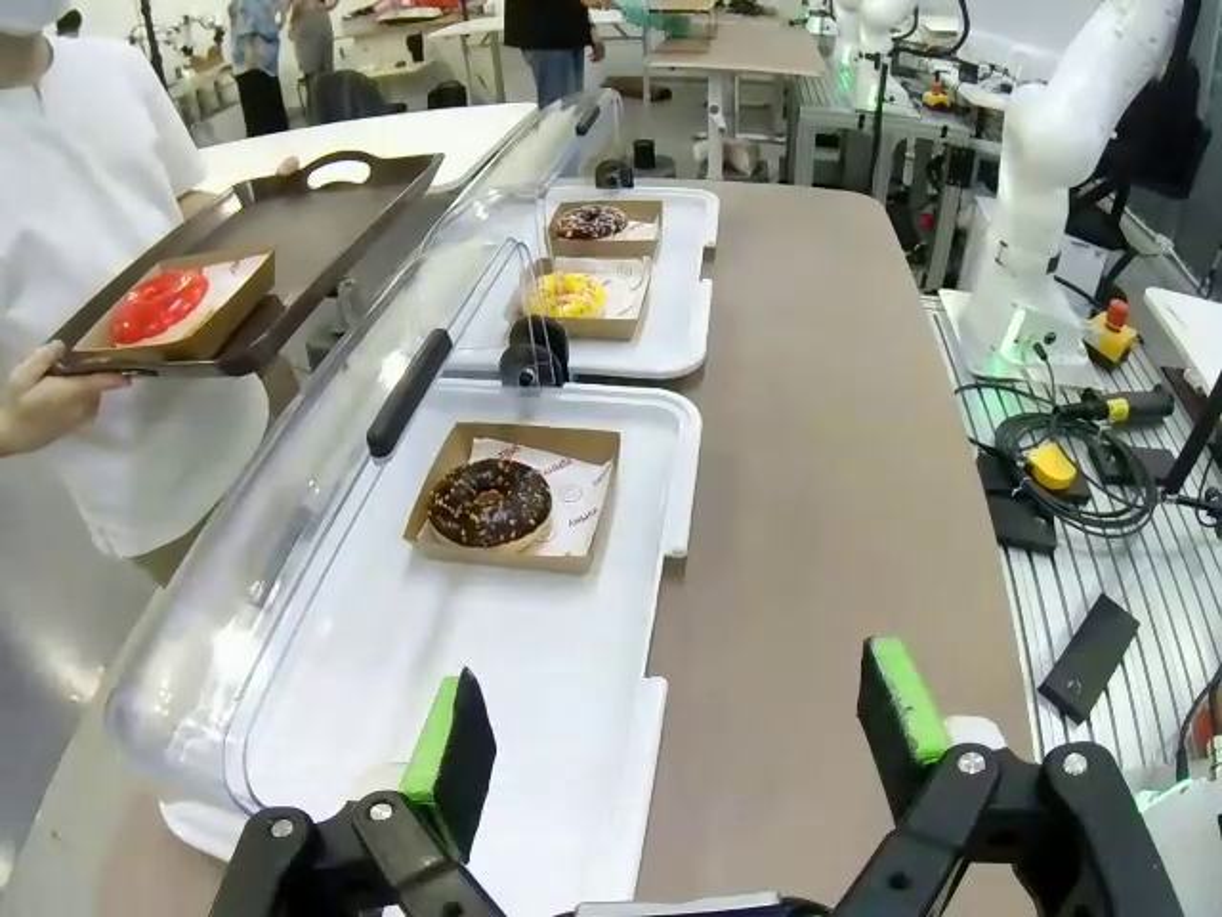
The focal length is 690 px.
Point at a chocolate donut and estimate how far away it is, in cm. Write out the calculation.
Pixel: (489, 505)
Edges: (429, 497), (551, 510)
Size in pixels = √((551 − 429)² + (510 − 497)²) = 123 px
Real size ≈ 9.4 cm
Depth = focal length × real size / size in pixels = 690 × 9.4 / 123 = 52.7 cm
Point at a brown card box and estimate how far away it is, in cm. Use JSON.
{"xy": [596, 447], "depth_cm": 56.1}
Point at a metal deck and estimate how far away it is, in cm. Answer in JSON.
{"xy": [1165, 574], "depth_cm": 61.6}
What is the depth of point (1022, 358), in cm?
86.9
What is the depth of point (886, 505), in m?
0.530
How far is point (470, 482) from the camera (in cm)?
52.6
